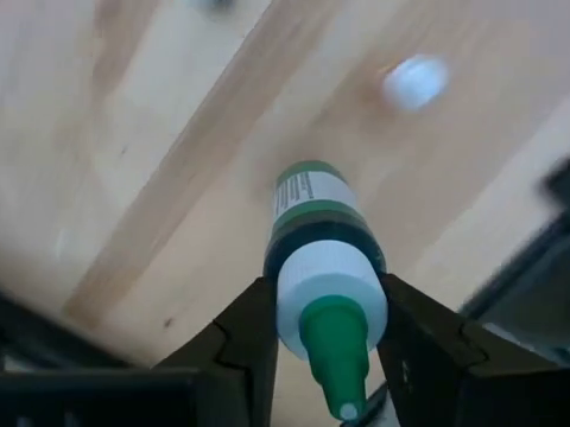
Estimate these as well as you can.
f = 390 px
camera range to the green-tipped bottle near (317, 237):
10.0 cm.
deeper object, the point at (302, 303) vs the point at (93, 217):
The point at (93, 217).
Distance (the green-tipped bottle near (317, 237), the point at (283, 69)):
10.7 cm.
point-to-point distance the point at (303, 59)–the point at (382, 221):
9.2 cm.
deeper of the point at (382, 221) and the point at (283, 69):
The point at (382, 221).
